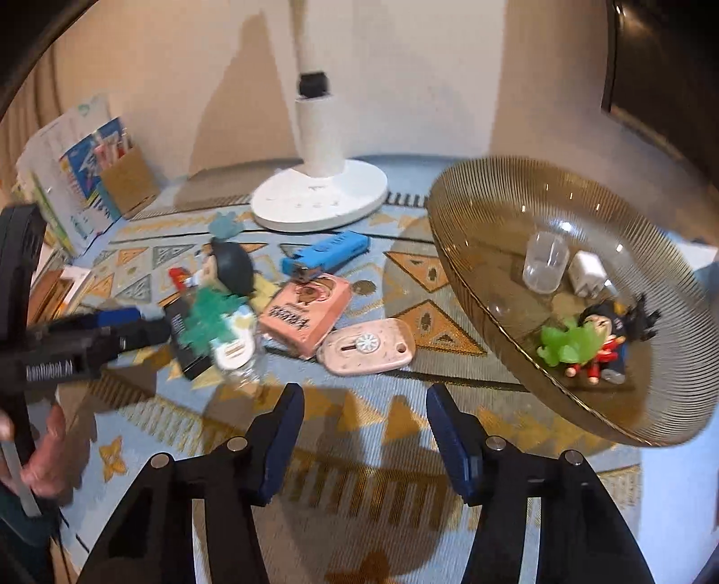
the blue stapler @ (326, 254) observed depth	7.5 in
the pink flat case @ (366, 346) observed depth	6.5 in
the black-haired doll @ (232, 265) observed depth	6.7 in
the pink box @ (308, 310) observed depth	6.8 in
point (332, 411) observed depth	6.0 in
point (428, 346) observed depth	6.9 in
